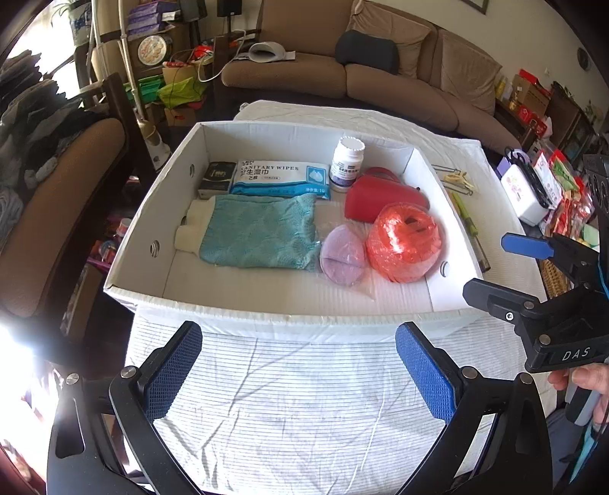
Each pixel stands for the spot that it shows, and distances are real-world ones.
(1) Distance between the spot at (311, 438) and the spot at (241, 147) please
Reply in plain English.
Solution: Taking depth into account, the spot at (311, 438) and the spot at (241, 147) are 44.7 centimeters apart.
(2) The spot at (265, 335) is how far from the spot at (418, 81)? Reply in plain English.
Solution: The distance separating the spot at (418, 81) and the spot at (265, 335) is roughly 164.9 centimeters.
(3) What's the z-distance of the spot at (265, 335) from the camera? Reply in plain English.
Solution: The spot at (265, 335) is at a depth of 23.1 centimeters.
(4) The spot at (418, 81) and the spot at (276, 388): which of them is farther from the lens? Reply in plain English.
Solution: Between the spot at (418, 81) and the spot at (276, 388), the one lying at greater depth is the spot at (418, 81).
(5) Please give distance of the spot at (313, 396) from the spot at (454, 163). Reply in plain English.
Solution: The distance from the spot at (313, 396) to the spot at (454, 163) is 68.2 centimeters.
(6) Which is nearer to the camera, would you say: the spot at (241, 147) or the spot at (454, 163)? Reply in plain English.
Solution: For the spot at (241, 147) versus the spot at (454, 163), closer to the camera is the spot at (241, 147).
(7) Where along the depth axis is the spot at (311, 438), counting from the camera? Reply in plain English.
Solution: The depth of the spot at (311, 438) is 20.5 centimeters.
